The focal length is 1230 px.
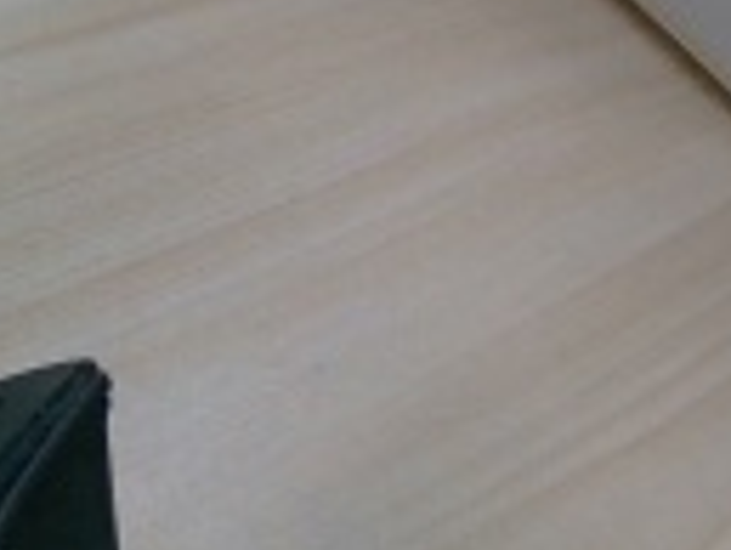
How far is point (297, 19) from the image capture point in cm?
27.3

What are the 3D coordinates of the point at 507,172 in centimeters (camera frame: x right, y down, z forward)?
(3.0, -2.1, 25.9)

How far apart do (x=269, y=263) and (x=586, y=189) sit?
0.075 metres

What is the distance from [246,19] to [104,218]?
66 millimetres

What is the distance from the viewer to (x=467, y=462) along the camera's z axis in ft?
0.689

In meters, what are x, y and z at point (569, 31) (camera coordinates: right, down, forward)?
(0.049, -0.058, 0.297)

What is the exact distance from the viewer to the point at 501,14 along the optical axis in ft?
0.963

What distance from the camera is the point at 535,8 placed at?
11.75 inches

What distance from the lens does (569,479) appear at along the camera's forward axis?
213mm

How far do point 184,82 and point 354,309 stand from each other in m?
0.062

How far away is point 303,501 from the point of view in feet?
0.648

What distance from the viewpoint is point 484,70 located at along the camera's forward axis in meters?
0.279

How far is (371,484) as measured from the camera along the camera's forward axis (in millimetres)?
202

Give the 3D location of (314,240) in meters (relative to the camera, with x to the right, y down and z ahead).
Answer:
(-0.009, -0.006, 0.233)

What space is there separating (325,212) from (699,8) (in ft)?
0.361

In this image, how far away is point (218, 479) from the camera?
0.644 feet
